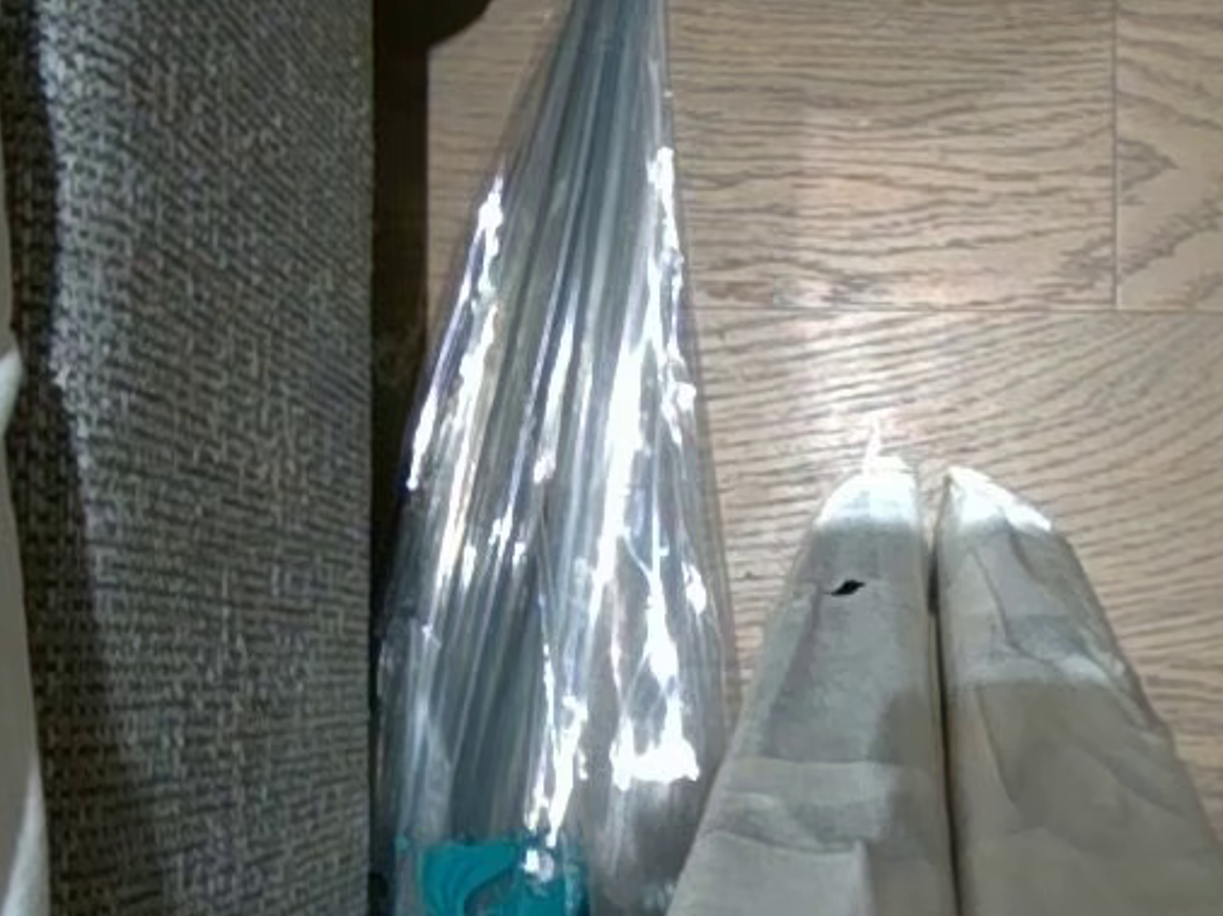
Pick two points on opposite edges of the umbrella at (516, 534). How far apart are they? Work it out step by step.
Actual size ≈ 11.2 cm
Opposite edges: (402, 533), (716, 538)
Size in the image = √((716 − 402)² + (538 − 533)²) = 314 px
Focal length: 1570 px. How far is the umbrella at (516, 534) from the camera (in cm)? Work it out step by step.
Depth = focal length × actual size ÷ size in the image = 1570 × 11.2 ÷ 314 = 56.0 cm
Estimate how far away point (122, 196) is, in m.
0.301
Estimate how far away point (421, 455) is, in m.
0.556
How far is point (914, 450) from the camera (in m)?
0.595
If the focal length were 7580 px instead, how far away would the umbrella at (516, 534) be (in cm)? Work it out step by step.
Depth = focal length × actual size ÷ size in the image = 7580 × 11.2 ÷ 314 = 270.4 cm
